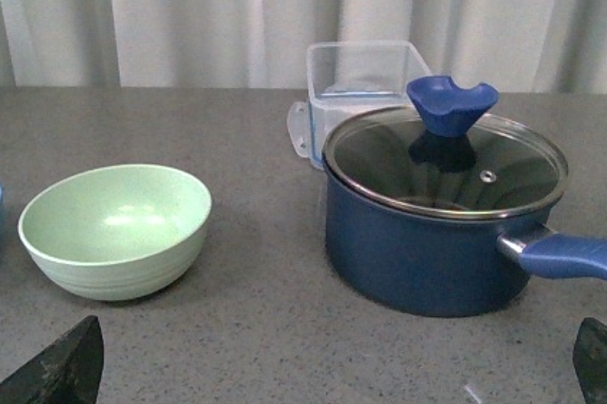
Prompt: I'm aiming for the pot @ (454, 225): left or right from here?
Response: Right

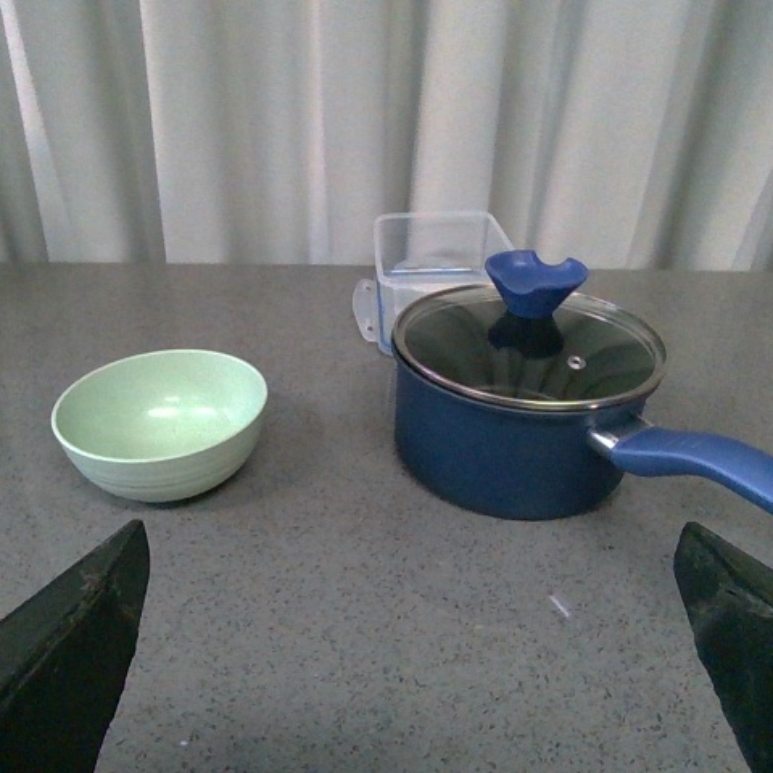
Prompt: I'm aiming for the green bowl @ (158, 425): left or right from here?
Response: Left

